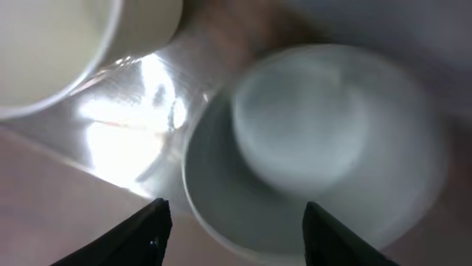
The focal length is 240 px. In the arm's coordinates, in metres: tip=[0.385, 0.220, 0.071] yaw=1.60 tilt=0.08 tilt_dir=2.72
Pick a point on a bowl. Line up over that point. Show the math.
Bowl: pixel (310, 148)
Where the gripper would land: (230, 144)
Gap right in the image ≈ 0.057 m
Gap up in the image ≈ -0.006 m
Image right, in the arm's axes = (cos(yaw), sin(yaw)) = (cos(1.60), sin(1.60)) = (-0.029, 1.000)
Image up, in the arm's axes = (-sin(yaw), cos(yaw)) = (-1.000, -0.029)
Move = gap right × image right + gap up × image up = 0.057 × (-0.029, 1.000) + (-0.006) × (-1.000, -0.029) = (0.004, 0.057) m
New position = tip + move = (0.385, 0.220) + (0.004, 0.057) = (0.389, 0.277) m
Length of the move = √(0.004² + 0.057²) = 0.057 m
Already lined up (within 0.02 m)? 0.057 ≥ 0.02, so no
